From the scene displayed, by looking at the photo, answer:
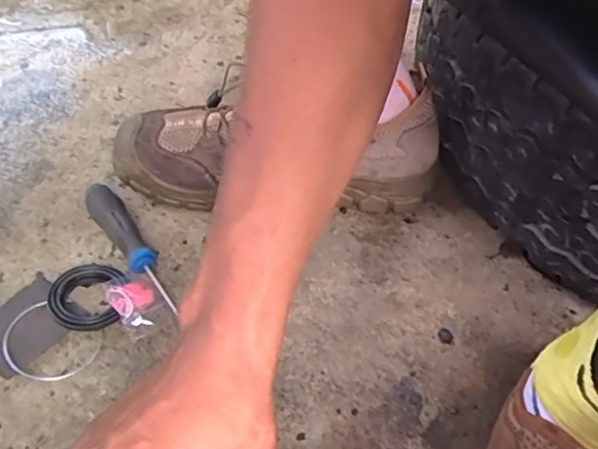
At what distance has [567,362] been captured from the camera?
282 millimetres

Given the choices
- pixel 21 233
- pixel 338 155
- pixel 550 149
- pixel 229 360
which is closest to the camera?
pixel 229 360

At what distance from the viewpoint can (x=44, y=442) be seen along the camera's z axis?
1.215ft

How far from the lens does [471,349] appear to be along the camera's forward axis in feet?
1.42

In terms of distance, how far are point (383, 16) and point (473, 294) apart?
24.9cm

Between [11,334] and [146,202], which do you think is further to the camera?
[146,202]

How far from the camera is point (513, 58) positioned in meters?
0.41

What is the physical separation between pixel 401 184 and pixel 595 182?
0.16 m

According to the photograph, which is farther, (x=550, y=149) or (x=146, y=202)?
(x=146, y=202)

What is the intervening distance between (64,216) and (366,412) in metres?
0.30

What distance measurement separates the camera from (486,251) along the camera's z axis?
1.638 ft

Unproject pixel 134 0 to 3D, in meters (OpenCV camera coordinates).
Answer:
(-0.219, -0.298, 0.757)

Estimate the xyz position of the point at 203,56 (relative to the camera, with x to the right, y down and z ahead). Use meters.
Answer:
(-0.112, -0.198, 0.674)

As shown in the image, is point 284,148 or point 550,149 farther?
point 550,149

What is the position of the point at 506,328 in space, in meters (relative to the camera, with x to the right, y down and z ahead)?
(0.158, 0.079, 0.449)

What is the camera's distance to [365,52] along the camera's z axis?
0.994 ft

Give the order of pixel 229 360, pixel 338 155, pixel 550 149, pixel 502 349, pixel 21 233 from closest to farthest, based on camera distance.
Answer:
pixel 229 360, pixel 338 155, pixel 550 149, pixel 502 349, pixel 21 233

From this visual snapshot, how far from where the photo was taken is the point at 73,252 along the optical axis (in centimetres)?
47.2

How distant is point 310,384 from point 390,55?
0.745 feet

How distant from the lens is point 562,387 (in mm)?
278

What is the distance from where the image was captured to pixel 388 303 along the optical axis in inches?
17.98

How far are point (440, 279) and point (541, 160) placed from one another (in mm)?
125

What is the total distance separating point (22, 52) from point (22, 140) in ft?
0.50
